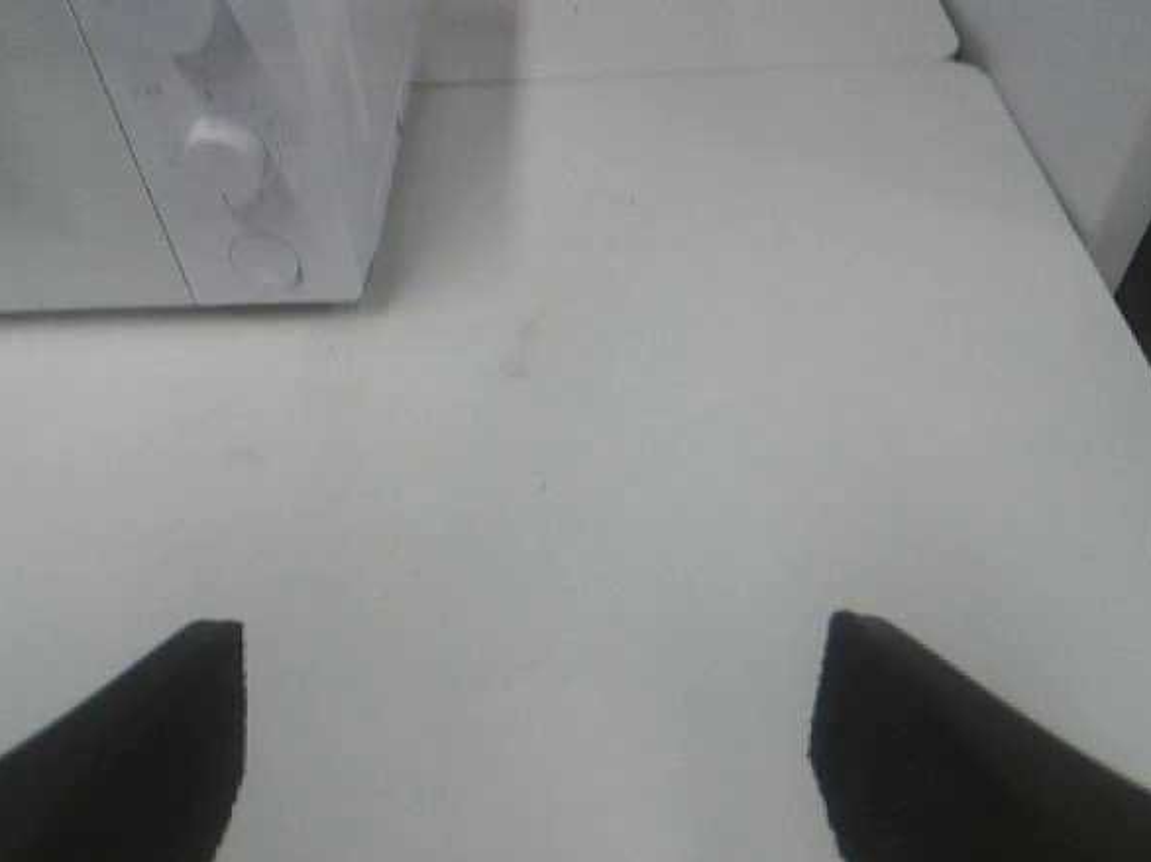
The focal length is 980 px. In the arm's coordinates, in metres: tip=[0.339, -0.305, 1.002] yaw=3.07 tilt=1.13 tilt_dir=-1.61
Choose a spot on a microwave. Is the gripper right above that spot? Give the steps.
Microwave: at (256, 179)
Spot straight below the gripper: below the image
Error right in the image ~ -0.129 m
Error up in the image ~ 0.339 m
Image right, in the arm's axes = (cos(yaw), sin(yaw)) = (cos(3.07), sin(3.07)) = (-0.997, 0.072)
Image up, in the arm's axes = (-sin(yaw), cos(yaw)) = (-0.072, -0.997)
Move = error right * image right + error up * image up = -0.129 * (-0.997, 0.072) + 0.339 * (-0.072, -0.997) = (0.104, -0.347) m
Target = tip + move = (0.339, -0.305) + (0.104, -0.347) = (0.443, -0.652) m
Distance to move = sqrt(0.104**2 + (-0.347)**2) = 0.362 m
Lined up (within 0.02 m)? 0.362 >= 0.02, so no
